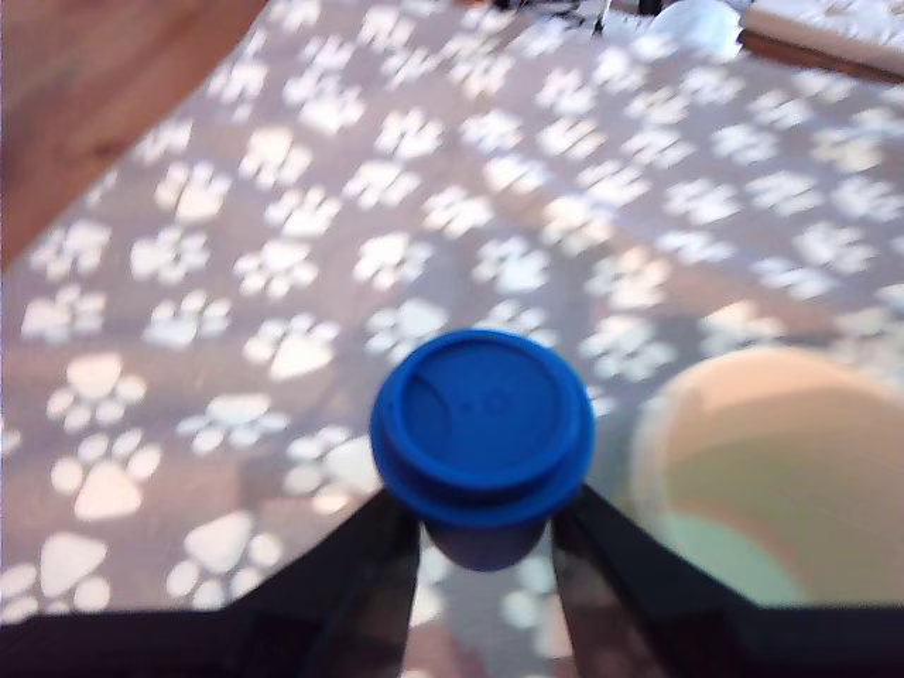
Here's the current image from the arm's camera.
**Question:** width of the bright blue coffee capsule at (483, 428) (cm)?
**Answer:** 3.3 cm

